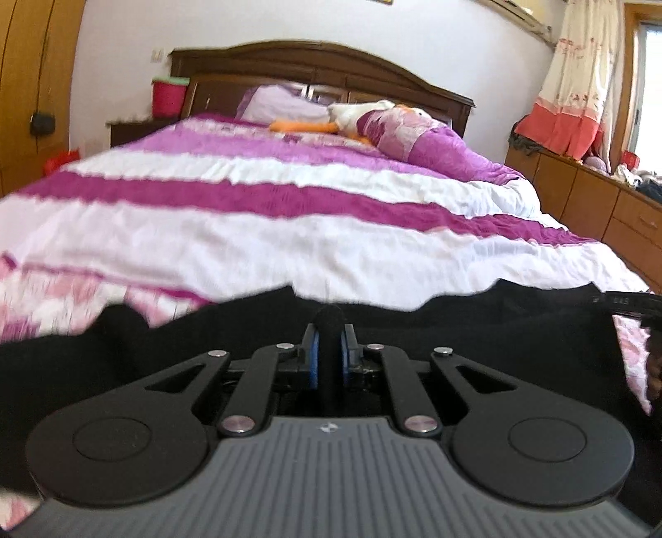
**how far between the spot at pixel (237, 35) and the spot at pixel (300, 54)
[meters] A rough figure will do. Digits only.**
0.5

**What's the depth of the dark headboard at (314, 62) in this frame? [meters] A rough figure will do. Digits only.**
1.7

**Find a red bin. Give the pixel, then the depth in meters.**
(167, 95), 1.5 meters

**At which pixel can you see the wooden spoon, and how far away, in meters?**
wooden spoon not found

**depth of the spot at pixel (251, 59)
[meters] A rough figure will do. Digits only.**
1.6

